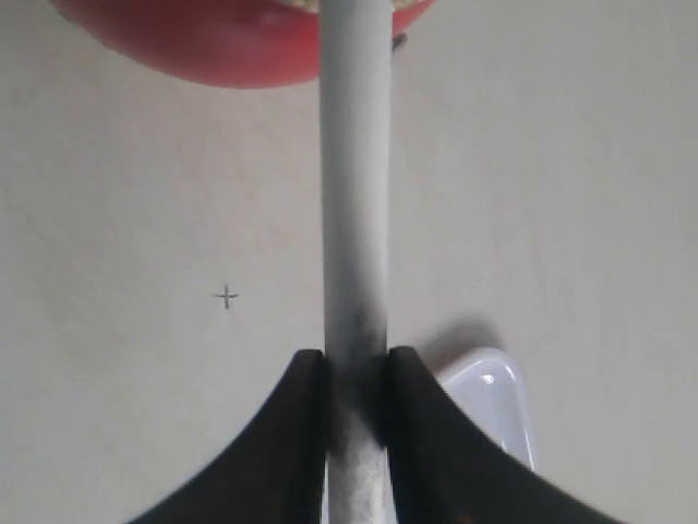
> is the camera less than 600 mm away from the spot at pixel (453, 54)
Yes
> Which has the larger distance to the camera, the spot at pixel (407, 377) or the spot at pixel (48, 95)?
spot at pixel (48, 95)
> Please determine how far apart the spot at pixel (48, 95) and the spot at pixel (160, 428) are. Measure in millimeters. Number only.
126
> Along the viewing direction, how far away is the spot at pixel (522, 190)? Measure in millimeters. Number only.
315
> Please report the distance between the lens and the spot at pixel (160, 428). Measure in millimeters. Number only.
207
